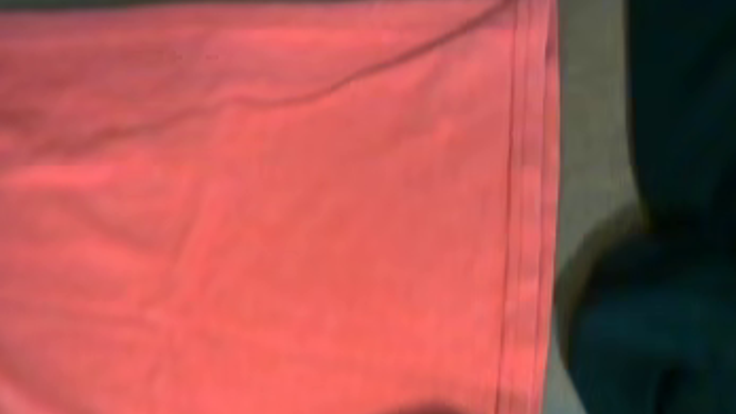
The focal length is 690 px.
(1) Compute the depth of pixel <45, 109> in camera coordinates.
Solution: I'd say 0.348 m.
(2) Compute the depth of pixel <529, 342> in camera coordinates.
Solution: I'd say 0.296 m.
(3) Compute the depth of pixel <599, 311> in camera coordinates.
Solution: I'd say 0.279 m.
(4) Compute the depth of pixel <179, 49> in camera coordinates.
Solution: I'd say 0.338 m.
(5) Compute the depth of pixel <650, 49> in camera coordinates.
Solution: I'd say 0.296 m.
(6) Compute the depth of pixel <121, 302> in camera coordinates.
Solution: I'd say 0.331 m.
